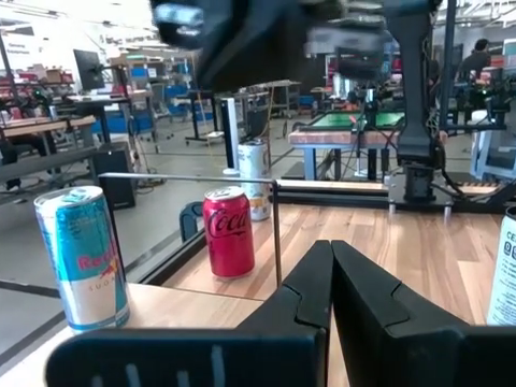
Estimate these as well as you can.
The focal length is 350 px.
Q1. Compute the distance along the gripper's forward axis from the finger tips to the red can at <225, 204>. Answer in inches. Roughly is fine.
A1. 13 inches

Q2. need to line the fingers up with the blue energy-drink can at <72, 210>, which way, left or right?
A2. Left

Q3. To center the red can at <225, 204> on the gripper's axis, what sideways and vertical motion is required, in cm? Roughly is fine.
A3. Left 11 centimeters, then down 11 centimeters

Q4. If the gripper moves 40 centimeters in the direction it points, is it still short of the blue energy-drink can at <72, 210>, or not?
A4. No

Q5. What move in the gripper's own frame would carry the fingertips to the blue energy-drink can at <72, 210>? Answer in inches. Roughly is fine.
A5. Left 8 inches, then down 2 inches, then forward 7 inches

